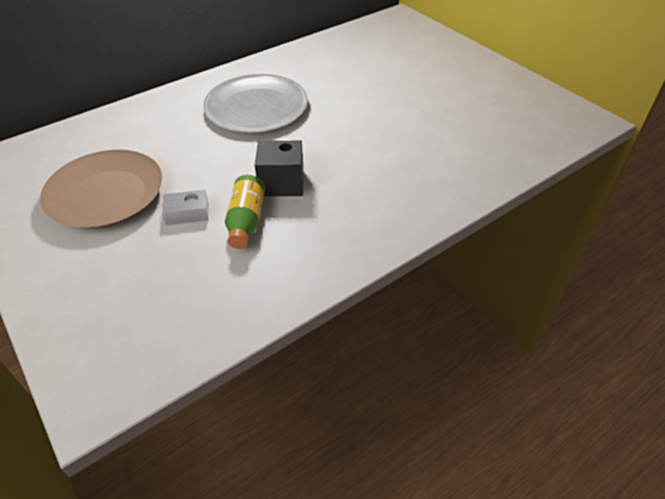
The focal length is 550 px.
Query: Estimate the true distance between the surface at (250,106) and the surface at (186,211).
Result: 13.4 inches
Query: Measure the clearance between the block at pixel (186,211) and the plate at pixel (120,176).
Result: 0.5 inches
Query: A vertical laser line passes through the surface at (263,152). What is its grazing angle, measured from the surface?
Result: 90 degrees
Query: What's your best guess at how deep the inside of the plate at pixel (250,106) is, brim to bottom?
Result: 0.6 inches
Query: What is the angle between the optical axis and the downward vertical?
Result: 43 degrees
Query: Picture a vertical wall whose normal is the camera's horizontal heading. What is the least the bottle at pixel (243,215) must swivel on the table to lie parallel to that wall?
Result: 88 degrees
